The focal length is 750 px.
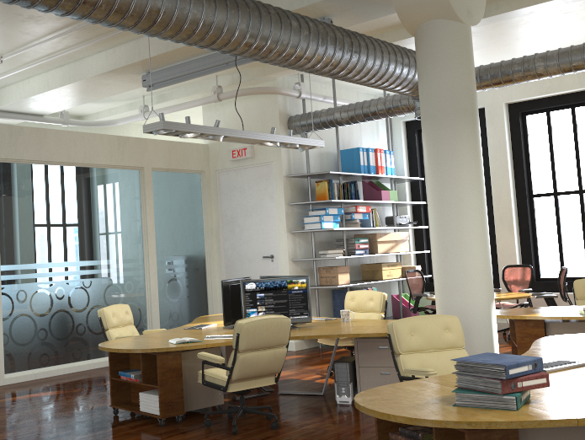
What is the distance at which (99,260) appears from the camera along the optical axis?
11.0 m

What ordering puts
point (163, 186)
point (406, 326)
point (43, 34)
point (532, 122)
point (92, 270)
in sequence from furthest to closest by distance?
point (532, 122), point (163, 186), point (92, 270), point (43, 34), point (406, 326)

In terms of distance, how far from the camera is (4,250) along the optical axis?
9.60 metres

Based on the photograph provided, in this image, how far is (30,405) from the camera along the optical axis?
800cm

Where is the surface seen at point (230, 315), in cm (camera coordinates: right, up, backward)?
(-69, -106, -837)

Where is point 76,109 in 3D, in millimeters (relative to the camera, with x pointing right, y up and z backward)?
(-4022, 2084, -13535)

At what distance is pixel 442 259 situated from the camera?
24.6ft

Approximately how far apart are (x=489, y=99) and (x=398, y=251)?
3.18 metres

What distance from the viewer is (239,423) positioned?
23.2 ft

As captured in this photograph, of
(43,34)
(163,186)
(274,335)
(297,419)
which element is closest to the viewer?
(274,335)

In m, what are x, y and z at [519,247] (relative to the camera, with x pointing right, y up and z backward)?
(3.85, -0.46, -14.08)

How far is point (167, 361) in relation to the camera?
23.0 feet

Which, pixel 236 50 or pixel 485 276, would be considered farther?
pixel 485 276

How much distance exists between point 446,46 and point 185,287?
6.53 m

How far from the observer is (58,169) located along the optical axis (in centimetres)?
1044

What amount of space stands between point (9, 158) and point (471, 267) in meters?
6.03

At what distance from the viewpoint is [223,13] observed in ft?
19.9

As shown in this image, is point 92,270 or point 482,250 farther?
point 92,270

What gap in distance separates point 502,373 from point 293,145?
571cm

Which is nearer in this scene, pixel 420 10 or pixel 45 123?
pixel 420 10

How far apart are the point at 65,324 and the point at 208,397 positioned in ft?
12.2

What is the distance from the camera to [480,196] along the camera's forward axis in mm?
7495

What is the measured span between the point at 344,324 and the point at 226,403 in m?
1.57
